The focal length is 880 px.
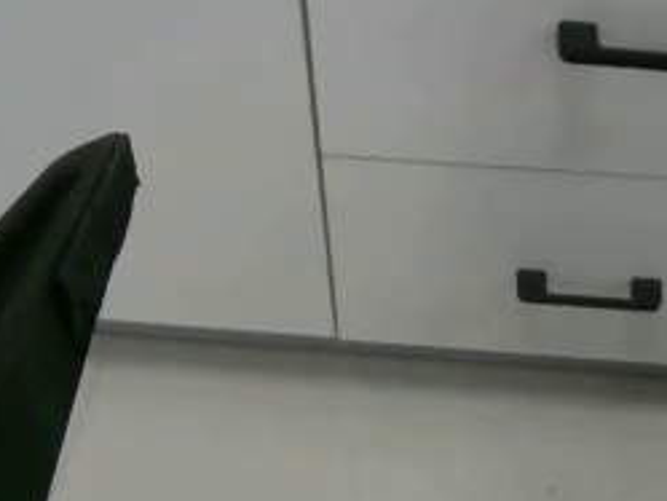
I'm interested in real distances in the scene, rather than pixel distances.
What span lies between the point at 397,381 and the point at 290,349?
0.315ft

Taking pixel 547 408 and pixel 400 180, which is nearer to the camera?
pixel 400 180

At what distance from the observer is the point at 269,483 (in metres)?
0.700

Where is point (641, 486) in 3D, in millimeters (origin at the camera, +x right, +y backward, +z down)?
(244, -687, 187)

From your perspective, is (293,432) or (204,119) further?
(293,432)

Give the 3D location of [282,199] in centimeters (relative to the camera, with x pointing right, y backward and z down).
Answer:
(-3.0, -55.0, -3.1)

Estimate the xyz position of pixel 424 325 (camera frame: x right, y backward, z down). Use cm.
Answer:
(6.8, -64.2, 5.5)

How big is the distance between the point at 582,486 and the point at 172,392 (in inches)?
13.32

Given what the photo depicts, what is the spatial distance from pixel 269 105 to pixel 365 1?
0.092m

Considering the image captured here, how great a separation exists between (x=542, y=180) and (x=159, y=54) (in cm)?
22.4

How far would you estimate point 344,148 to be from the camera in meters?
0.506

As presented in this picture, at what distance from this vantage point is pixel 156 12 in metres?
0.449

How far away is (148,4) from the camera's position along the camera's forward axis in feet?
1.466

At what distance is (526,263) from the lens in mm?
569

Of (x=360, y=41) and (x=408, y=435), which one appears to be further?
(x=408, y=435)

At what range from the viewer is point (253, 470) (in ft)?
2.316

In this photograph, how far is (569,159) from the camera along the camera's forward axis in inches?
19.28

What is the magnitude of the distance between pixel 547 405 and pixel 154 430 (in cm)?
32.0

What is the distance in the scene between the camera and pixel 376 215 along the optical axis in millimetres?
551

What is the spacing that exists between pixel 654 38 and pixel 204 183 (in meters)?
0.274

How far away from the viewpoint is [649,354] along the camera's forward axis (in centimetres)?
63.9
